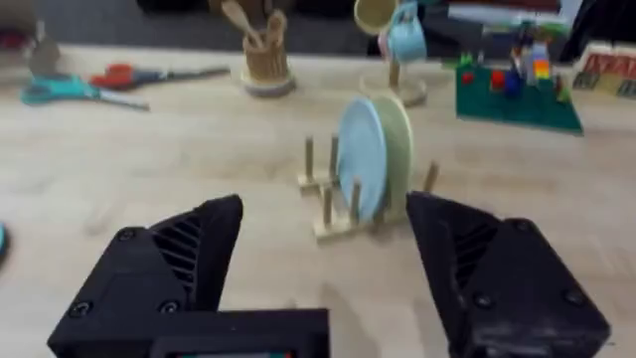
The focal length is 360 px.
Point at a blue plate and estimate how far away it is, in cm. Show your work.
Position in the image: (361, 134)
Edge pixels: (362, 97), (362, 220)
Apparent span = 220 - 97 = 123 px
Actual span ≈ 10.9 cm
Distance = focal length × actual span / apparent span = 360 × 10.9 / 123 = 31.9 cm
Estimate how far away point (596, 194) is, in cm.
39.7
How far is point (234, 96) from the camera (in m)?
0.537
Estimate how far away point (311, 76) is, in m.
0.583
